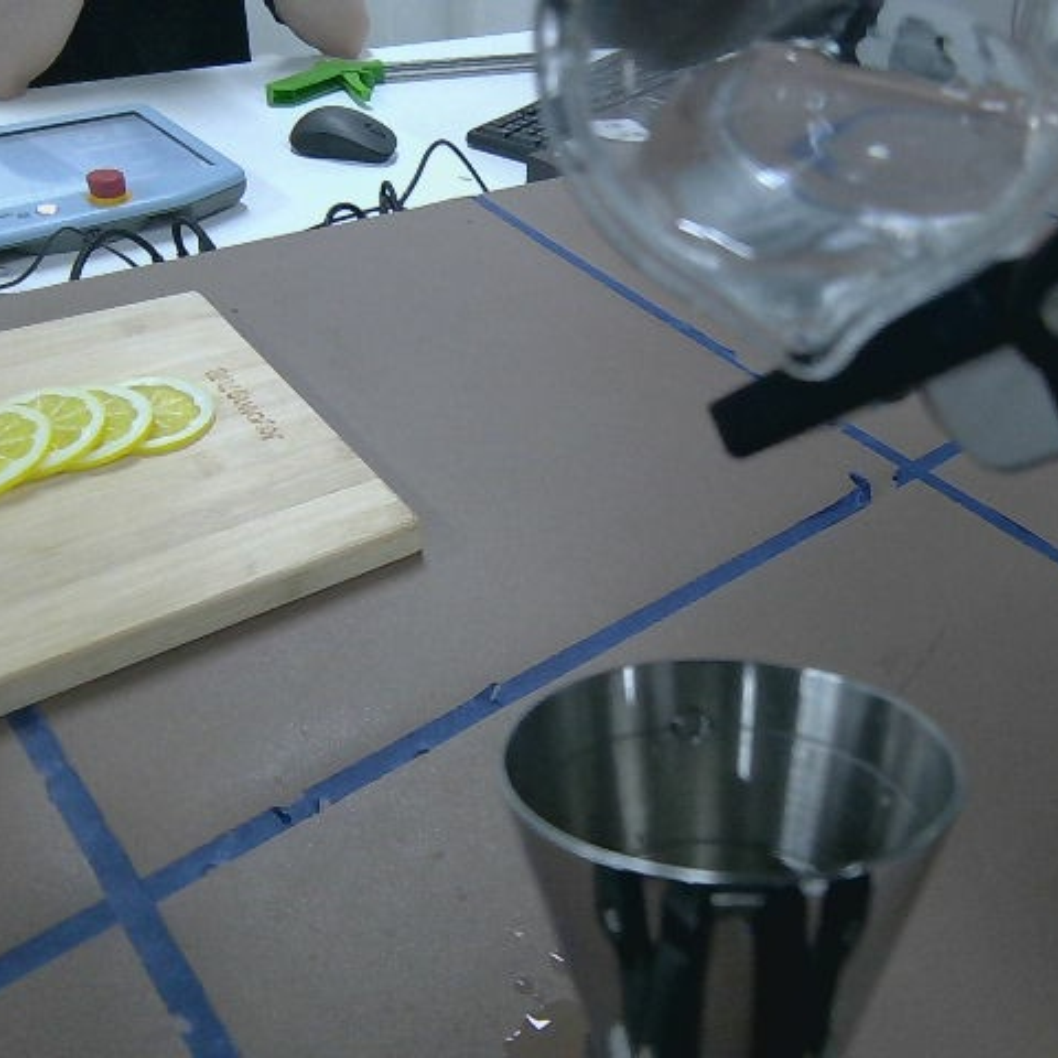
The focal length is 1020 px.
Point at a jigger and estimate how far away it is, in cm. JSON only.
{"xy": [737, 821], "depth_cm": 11.8}
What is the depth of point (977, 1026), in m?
0.300
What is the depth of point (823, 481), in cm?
51.0
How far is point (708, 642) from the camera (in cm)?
41.3
